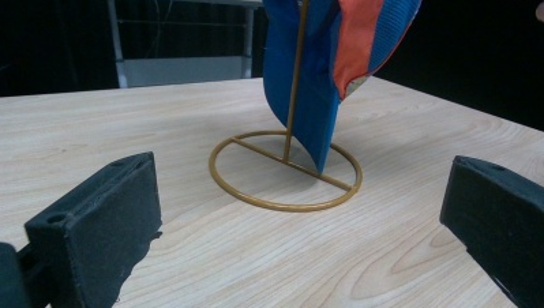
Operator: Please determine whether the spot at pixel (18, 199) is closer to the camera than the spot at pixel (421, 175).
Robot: yes
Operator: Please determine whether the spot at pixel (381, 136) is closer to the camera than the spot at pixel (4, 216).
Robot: no
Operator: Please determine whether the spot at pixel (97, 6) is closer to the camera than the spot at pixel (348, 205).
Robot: no
